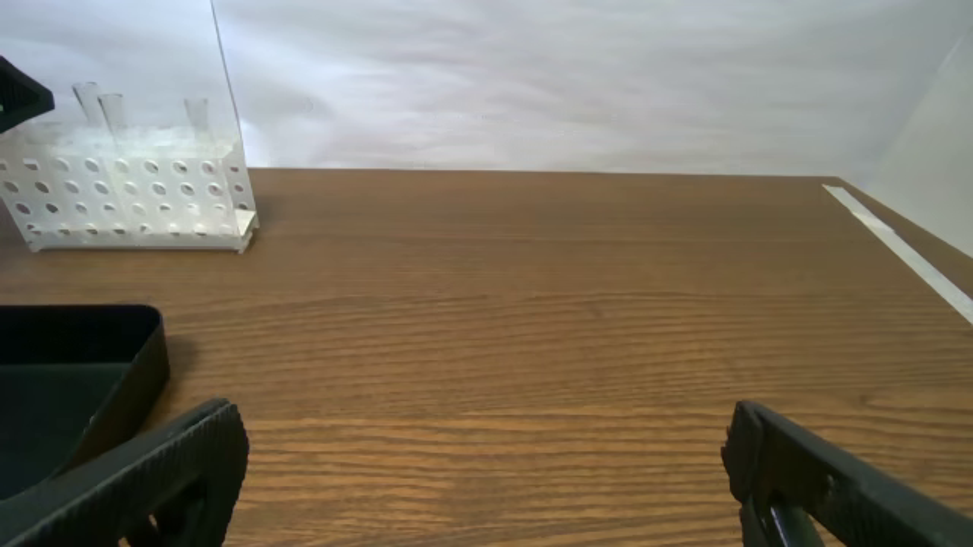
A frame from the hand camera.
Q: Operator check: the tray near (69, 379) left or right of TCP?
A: Left
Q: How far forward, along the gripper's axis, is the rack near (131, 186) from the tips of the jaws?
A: 28.2cm
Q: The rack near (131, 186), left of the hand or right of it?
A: Left
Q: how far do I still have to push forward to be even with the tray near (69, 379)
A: 13.6cm
